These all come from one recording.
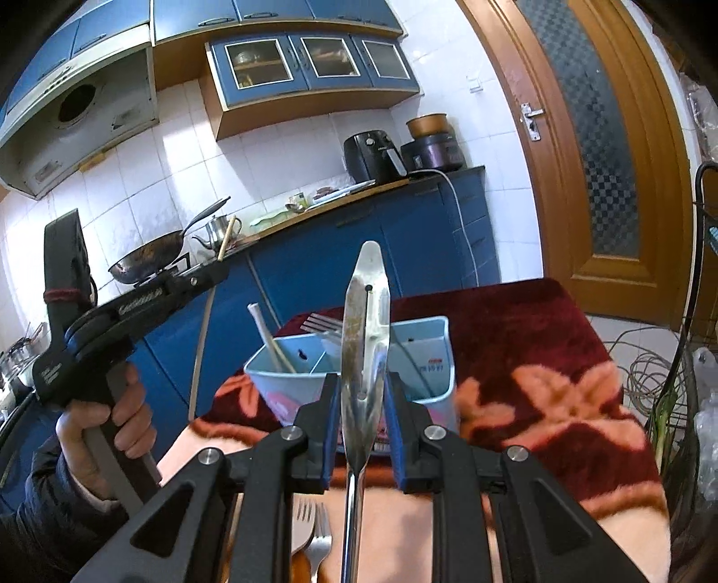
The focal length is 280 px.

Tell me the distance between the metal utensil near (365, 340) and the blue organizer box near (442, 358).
approx. 0.128m
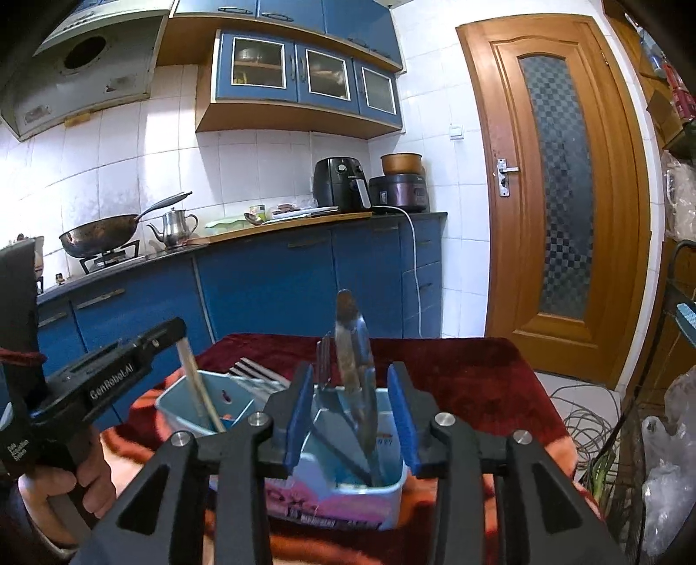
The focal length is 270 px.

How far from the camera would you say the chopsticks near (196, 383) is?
approx. 0.201m
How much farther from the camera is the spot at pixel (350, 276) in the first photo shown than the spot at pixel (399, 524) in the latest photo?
0.751m
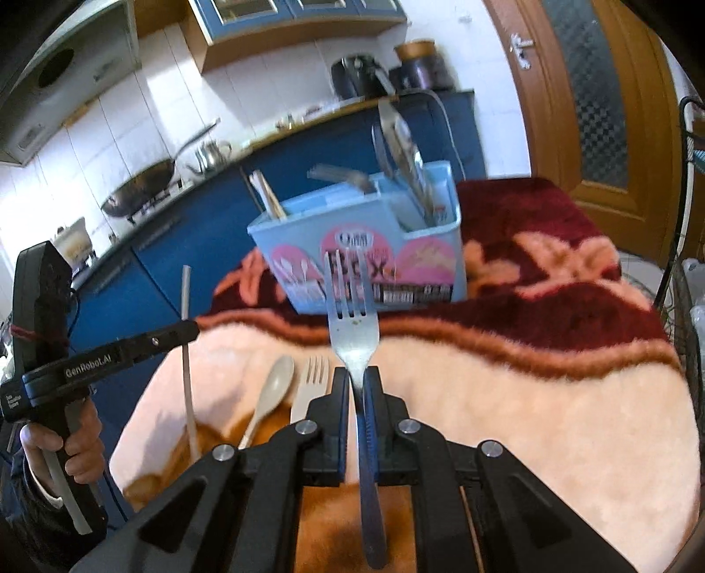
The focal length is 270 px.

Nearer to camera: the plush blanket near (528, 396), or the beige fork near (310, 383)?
the plush blanket
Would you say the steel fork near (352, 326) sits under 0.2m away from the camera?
yep
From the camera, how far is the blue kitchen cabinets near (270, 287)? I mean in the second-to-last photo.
approx. 0.779m
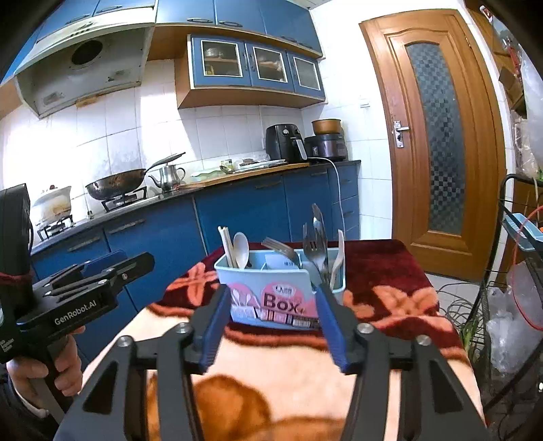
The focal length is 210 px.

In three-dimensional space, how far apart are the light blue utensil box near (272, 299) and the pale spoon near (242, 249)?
approx. 0.097m
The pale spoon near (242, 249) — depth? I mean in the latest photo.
approx. 0.338m
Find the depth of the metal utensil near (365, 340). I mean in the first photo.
approx. 0.131m
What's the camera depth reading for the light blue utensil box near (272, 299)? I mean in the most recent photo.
approx. 0.287m
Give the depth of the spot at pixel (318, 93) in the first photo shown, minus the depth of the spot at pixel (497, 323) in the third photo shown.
0.708m
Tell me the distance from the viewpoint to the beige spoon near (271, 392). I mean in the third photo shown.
approx. 0.209m
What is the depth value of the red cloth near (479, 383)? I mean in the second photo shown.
approx. 0.309m
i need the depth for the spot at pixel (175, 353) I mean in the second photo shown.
approx. 0.607m
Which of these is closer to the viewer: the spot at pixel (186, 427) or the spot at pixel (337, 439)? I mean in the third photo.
the spot at pixel (337, 439)
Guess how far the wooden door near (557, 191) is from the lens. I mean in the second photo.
approx. 0.825m
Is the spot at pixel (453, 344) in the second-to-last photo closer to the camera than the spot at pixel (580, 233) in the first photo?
yep
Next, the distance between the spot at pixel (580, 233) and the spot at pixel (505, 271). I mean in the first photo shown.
approx. 0.576m
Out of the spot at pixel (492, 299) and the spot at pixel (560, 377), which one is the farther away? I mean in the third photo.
the spot at pixel (492, 299)
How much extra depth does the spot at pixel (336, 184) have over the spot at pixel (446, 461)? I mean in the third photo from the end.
approx. 1.033m
